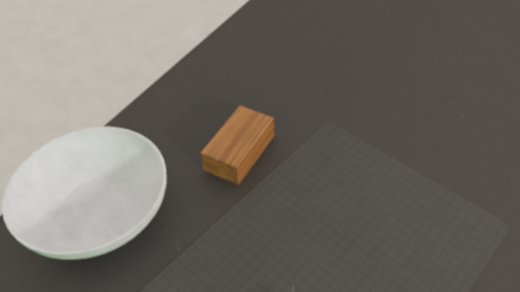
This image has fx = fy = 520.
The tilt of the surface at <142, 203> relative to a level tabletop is 32 degrees.
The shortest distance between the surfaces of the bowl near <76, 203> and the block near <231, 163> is 1.6 inches.
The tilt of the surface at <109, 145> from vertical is 36 degrees.
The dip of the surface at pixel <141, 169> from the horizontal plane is 40 degrees.
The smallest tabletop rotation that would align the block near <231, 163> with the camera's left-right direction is 61 degrees.
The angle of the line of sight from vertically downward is 42 degrees.
